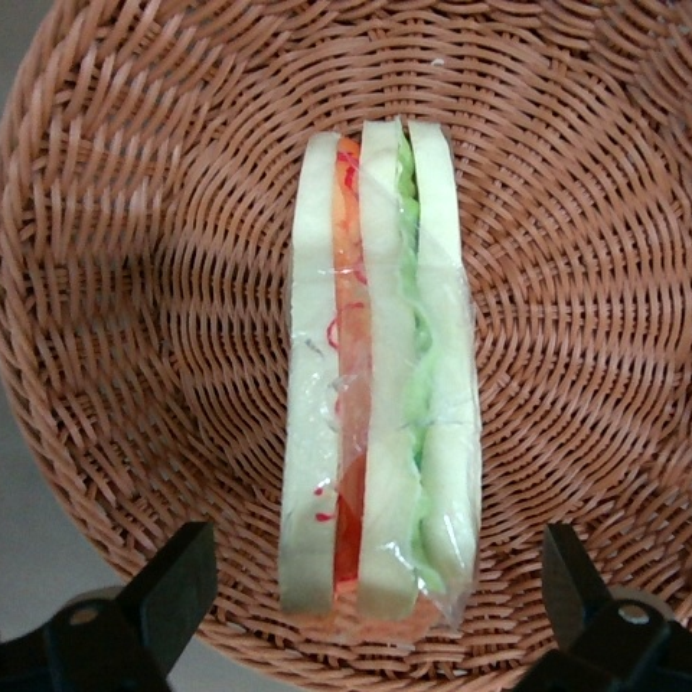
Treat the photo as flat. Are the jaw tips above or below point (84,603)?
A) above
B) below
A
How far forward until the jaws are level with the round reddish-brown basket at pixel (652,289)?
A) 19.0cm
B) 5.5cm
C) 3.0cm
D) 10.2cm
B
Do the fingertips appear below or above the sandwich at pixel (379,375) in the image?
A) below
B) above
A
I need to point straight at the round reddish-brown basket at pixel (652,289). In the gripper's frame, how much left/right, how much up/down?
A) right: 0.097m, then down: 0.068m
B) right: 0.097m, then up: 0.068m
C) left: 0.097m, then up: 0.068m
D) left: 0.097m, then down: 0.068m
B
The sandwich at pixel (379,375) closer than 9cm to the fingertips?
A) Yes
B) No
A
